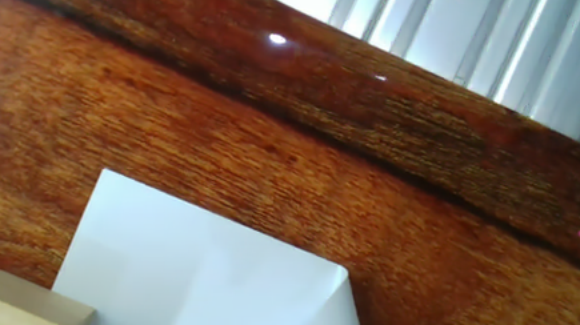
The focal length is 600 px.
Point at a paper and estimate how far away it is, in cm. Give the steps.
Location: (223, 305)
Opposite edges: (69, 298), (345, 271)
Apparent size = sqrt((345 - 69)**2 + (298 - 271)**2) = 277 px
True size ~ 15.9 cm
Depth = focal length * true size / apparent size = 600 * 15.9 / 277 = 34.4 cm
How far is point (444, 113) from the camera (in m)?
0.348
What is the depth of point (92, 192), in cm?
34.5
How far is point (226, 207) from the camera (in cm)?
34.6
